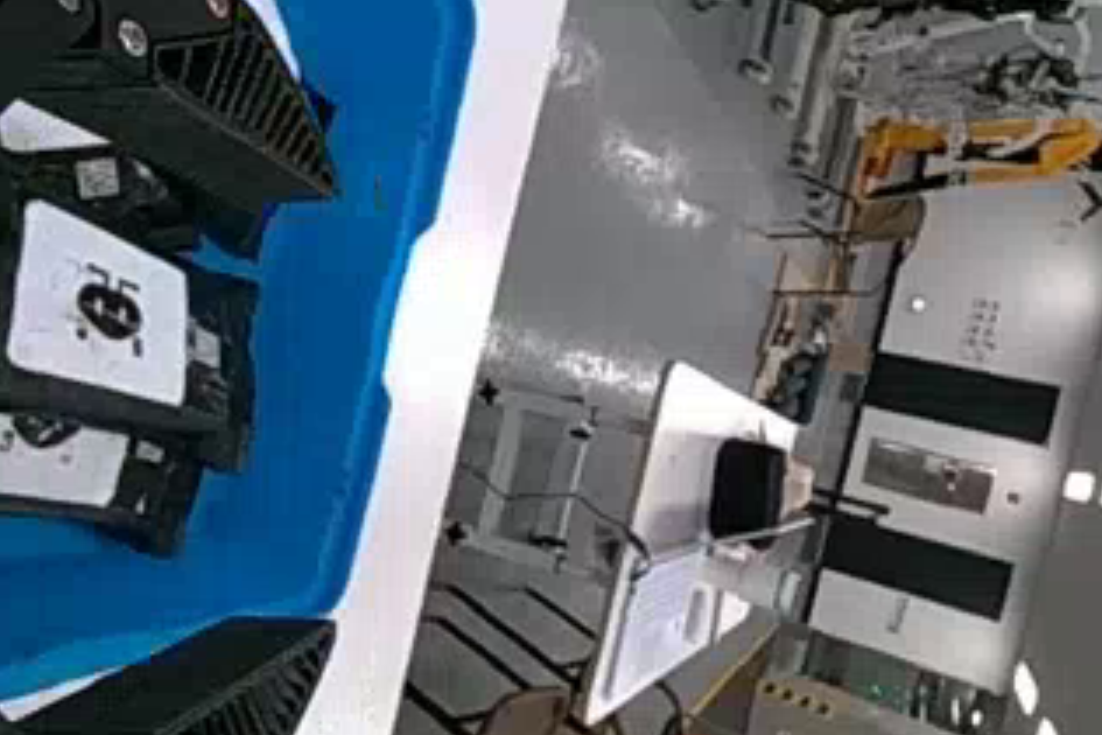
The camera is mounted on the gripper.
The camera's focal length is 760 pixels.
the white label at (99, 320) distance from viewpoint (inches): 10
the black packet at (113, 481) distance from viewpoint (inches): 12
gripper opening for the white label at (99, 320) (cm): 6
